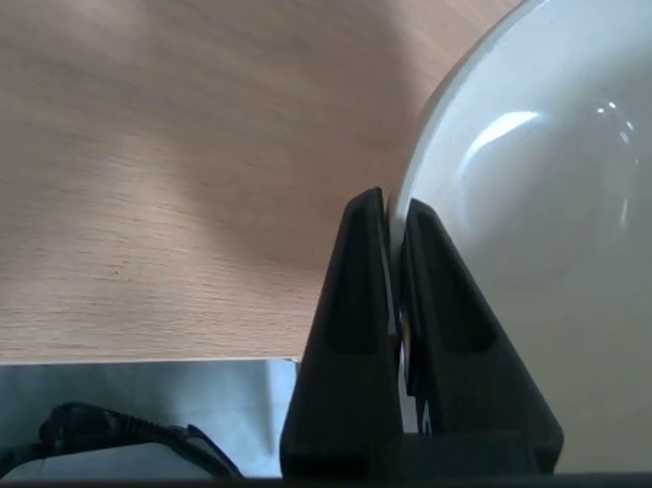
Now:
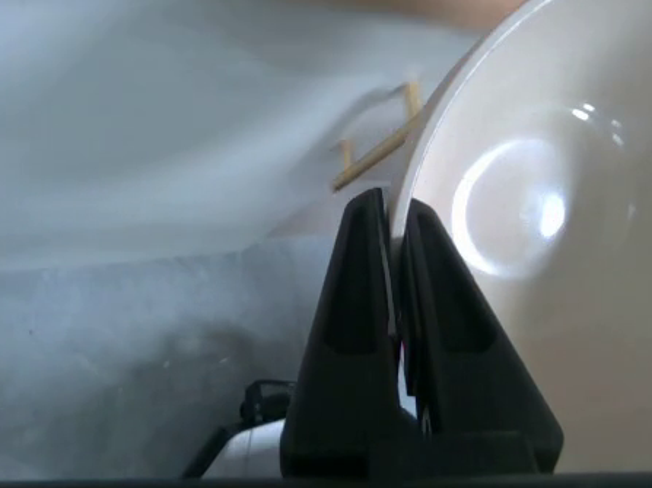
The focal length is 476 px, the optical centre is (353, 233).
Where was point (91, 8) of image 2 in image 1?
out of view
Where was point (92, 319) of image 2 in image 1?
out of view
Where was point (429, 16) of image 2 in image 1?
hidden
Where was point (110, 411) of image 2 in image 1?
out of view
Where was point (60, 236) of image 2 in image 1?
out of view
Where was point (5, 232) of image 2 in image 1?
out of view
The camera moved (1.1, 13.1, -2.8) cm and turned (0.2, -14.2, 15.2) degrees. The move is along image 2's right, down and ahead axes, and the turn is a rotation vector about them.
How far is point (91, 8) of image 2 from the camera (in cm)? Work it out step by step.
In image 1: out of view, so can't triangulate
Estimated depth: about 15.5 cm
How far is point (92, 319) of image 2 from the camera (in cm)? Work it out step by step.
In image 1: out of view, so can't triangulate
Estimated depth: about 78.1 cm
